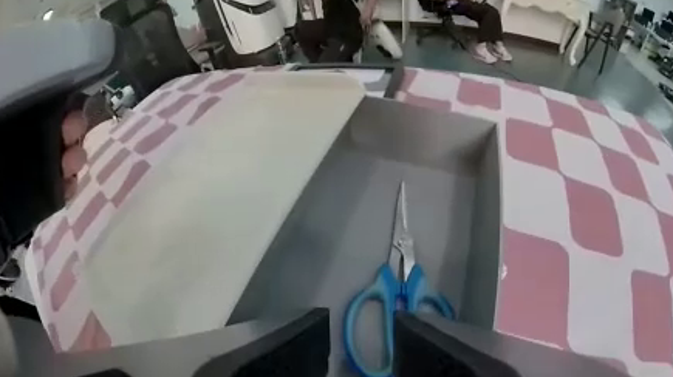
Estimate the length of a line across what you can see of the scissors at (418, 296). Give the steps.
Actual size ≈ 5.7 cm
Opposite edges: (375, 278), (452, 311)
Apparent size = sqrt((452 - 375)^2 + (311 - 278)^2) = 84 px
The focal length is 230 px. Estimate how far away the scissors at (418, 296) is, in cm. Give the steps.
Distance from the camera = focal length * actual size / apparent size = 230 * 5.7 / 84 = 15.6 cm
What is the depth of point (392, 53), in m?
1.89
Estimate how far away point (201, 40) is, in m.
1.90
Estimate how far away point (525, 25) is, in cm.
197.1
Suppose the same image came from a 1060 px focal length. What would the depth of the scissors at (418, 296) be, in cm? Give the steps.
Distance from the camera = focal length * actual size / apparent size = 1060 * 5.7 / 84 = 71.9 cm
